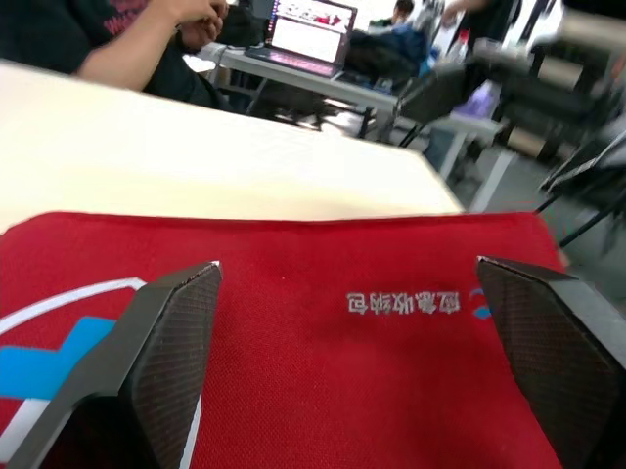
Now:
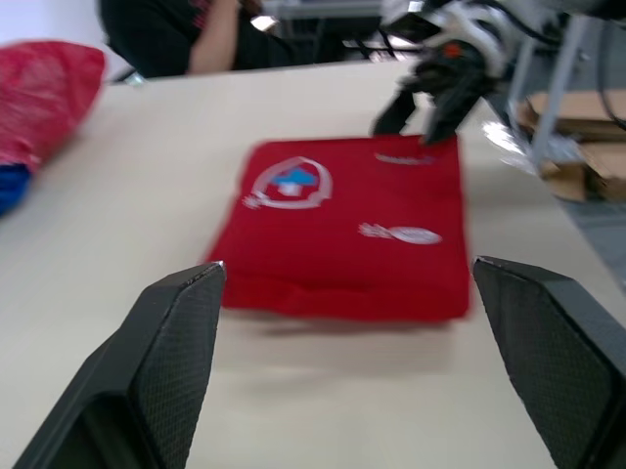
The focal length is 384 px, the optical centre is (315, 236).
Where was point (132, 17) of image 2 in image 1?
out of view
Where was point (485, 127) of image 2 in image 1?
hidden
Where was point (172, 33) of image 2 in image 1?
[64, 28]
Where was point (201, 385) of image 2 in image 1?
on the gripper
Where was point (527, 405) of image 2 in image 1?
on the gripper
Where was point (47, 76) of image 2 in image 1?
out of view
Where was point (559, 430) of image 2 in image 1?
on the gripper
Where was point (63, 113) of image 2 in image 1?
out of view
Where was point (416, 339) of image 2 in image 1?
out of view
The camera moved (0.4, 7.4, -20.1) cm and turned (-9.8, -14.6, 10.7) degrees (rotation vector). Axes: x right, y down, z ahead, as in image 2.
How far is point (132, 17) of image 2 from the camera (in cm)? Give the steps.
Match in image 1: out of view, so can't triangulate
Depth by eye ≈ 81.6 cm
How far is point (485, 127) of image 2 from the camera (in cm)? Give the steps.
Match in image 1: hidden, so can't triangulate
Depth by eye ≈ 45.3 cm
